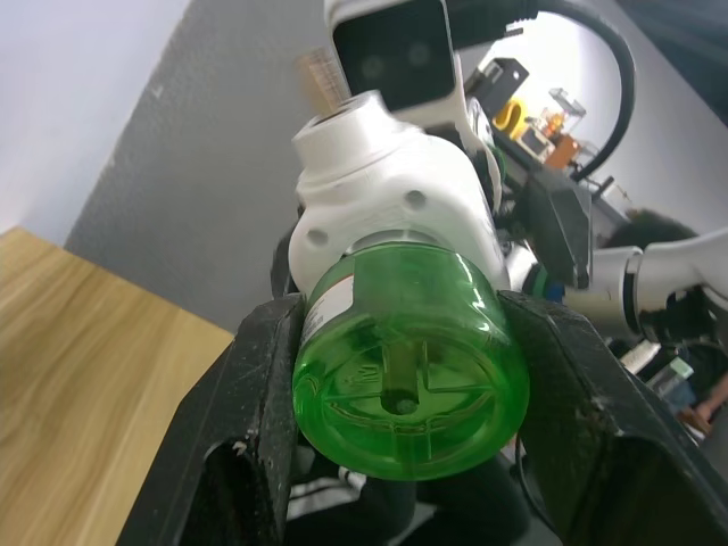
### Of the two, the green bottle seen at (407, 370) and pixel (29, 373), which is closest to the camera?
the green bottle seen at (407, 370)

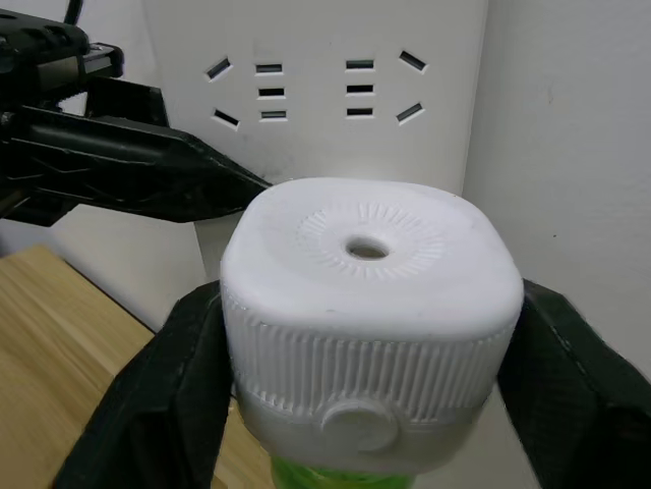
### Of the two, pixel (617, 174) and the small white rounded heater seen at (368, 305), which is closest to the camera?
the small white rounded heater seen at (368, 305)

